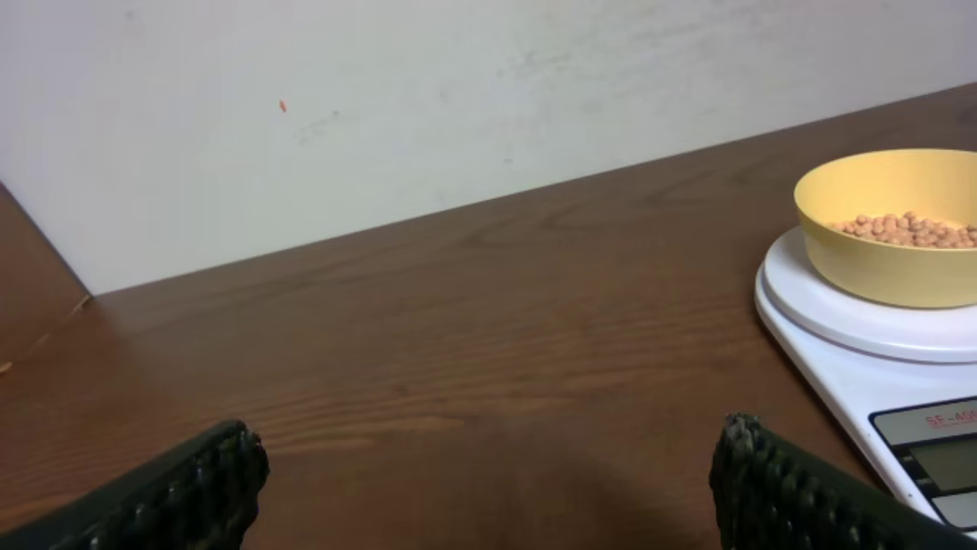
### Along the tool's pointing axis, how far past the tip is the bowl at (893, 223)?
0.224 metres

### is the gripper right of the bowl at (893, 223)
no

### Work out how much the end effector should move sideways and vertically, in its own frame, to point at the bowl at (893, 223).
right by 0.256 metres, down by 0.035 metres

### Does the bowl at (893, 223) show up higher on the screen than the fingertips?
yes

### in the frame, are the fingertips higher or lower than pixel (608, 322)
lower

